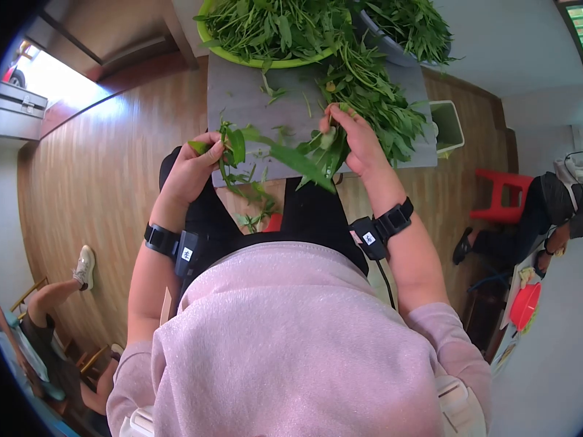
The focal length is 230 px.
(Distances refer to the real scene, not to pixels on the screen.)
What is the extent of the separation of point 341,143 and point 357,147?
0.03 m

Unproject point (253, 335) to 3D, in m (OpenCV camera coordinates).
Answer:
(-0.035, 0.103, 0.176)

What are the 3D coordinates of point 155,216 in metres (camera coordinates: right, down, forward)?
(-0.200, -0.002, 0.284)

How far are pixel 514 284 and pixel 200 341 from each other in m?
1.48

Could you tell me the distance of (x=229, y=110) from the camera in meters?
0.42

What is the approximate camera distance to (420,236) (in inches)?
11.76

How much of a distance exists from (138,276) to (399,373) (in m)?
0.34

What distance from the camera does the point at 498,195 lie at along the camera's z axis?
3.181ft

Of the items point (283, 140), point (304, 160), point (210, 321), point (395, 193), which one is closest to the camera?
point (210, 321)

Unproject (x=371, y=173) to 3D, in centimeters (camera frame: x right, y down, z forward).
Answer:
(12.1, -6.9, 32.1)

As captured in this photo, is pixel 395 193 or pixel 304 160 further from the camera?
pixel 395 193

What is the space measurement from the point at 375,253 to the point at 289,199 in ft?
0.85

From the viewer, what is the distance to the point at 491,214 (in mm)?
988

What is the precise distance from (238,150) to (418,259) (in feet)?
0.95

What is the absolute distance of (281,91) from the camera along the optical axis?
42.0 centimetres

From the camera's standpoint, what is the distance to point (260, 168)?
0.44 meters

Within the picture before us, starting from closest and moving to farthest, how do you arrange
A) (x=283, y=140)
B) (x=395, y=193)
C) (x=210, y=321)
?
(x=210, y=321) → (x=395, y=193) → (x=283, y=140)

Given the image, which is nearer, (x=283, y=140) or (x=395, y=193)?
(x=395, y=193)

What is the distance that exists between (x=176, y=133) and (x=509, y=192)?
1834mm

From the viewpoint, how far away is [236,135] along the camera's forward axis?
22.8cm

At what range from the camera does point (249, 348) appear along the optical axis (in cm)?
16.7

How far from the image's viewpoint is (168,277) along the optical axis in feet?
0.93
